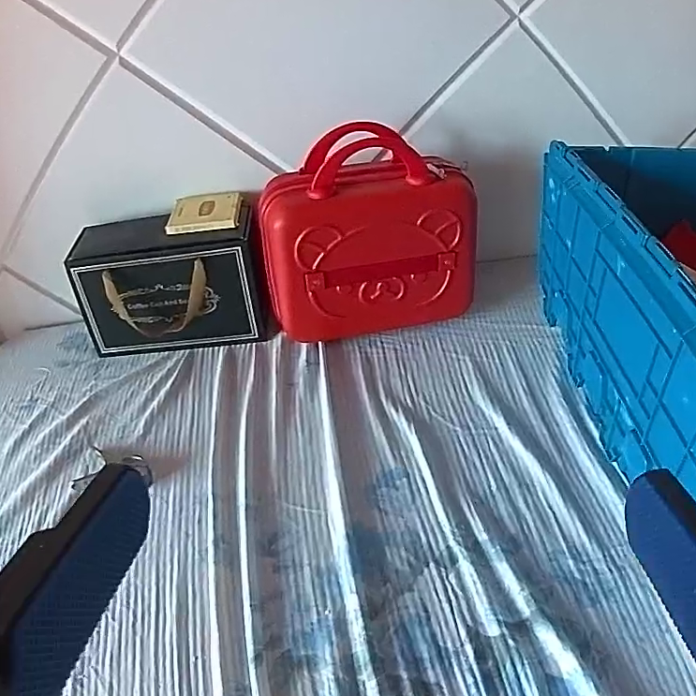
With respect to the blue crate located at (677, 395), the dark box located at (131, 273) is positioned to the left in the frame.
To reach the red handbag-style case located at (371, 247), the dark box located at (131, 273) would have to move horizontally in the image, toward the right.
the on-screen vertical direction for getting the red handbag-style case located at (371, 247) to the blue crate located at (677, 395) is down
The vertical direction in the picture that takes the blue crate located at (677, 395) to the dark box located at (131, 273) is up.
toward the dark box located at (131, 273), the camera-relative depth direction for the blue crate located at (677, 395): farther
